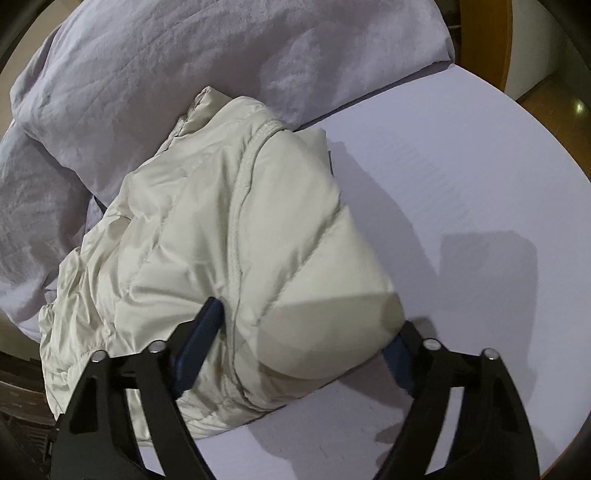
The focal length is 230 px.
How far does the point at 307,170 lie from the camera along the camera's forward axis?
0.401ft

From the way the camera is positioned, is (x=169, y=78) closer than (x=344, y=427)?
No

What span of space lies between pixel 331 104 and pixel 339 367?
0.212m

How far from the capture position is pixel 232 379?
0.102 m

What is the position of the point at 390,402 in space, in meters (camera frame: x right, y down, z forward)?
(0.059, 0.099, 0.103)

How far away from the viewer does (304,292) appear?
100 mm

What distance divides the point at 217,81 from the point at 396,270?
0.197 m

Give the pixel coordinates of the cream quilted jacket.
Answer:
(229, 236)

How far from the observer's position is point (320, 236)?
0.353 ft

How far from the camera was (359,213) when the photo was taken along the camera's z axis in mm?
155

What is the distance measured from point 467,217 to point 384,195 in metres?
0.064

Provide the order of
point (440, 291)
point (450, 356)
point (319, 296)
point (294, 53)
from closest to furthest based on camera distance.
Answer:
1. point (450, 356)
2. point (319, 296)
3. point (440, 291)
4. point (294, 53)

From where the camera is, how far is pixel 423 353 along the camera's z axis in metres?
0.067

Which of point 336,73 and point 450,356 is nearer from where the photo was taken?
point 450,356

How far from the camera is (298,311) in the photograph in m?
0.098

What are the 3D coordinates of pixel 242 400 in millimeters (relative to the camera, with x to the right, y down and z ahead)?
(-29, 89, 102)

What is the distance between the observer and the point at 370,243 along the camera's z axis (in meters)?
0.144

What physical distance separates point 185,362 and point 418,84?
30.1cm
